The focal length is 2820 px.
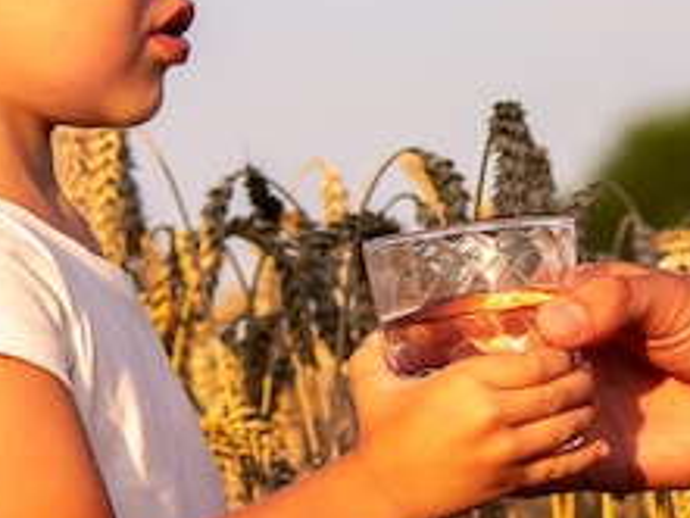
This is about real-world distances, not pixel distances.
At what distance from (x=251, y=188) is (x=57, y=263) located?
4.56 ft

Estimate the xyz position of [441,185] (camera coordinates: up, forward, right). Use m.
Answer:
(0.09, 3.45, 0.12)

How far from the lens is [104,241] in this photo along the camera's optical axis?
12.4 ft

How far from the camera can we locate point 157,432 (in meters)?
2.27

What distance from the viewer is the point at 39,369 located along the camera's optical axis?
2.10 m

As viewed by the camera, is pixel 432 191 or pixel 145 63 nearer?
pixel 145 63

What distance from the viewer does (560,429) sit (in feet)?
6.53

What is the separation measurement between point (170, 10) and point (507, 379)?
483 mm

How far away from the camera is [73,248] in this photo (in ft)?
7.58

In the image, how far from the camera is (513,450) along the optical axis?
6.47ft

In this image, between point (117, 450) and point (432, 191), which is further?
point (432, 191)

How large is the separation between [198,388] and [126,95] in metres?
2.02

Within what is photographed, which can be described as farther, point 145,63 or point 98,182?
point 98,182

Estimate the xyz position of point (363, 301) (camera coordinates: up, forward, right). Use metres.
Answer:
(-0.05, 3.55, 0.02)

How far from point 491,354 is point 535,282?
7 centimetres

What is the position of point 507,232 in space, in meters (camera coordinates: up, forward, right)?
(0.02, 2.04, 0.12)

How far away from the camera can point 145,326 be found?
7.88ft

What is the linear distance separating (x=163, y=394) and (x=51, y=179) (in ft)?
0.71

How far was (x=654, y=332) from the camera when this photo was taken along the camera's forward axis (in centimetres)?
224

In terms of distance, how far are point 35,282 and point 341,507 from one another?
0.32 m

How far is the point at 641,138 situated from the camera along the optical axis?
26.9 meters
